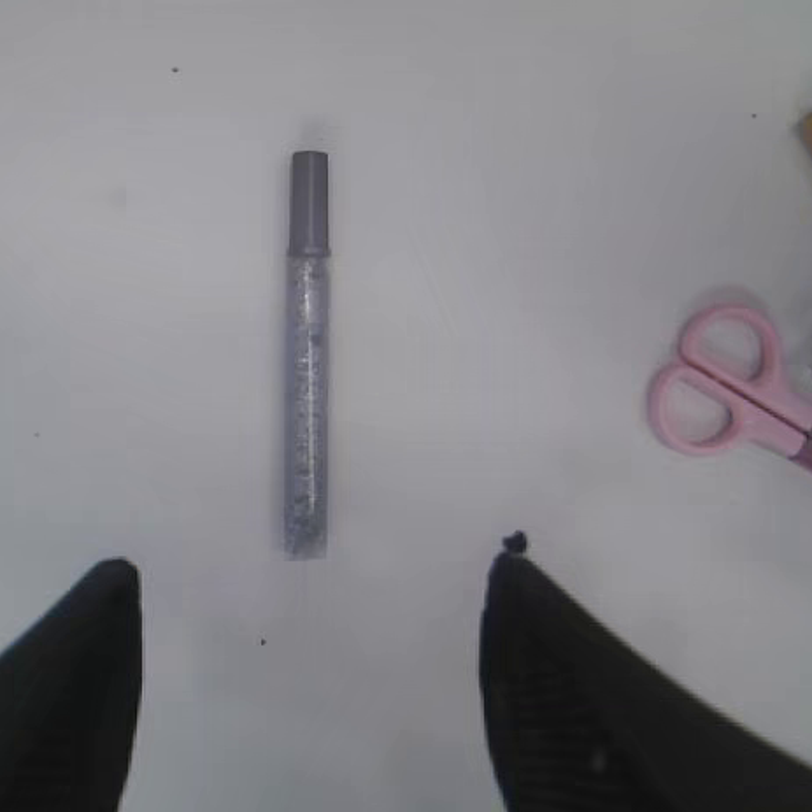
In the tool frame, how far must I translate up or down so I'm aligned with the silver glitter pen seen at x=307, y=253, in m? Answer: 0.020 up
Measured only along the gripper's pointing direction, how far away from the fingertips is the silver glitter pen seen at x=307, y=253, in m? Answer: 0.166
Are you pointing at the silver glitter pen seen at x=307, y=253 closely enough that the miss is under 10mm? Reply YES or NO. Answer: NO
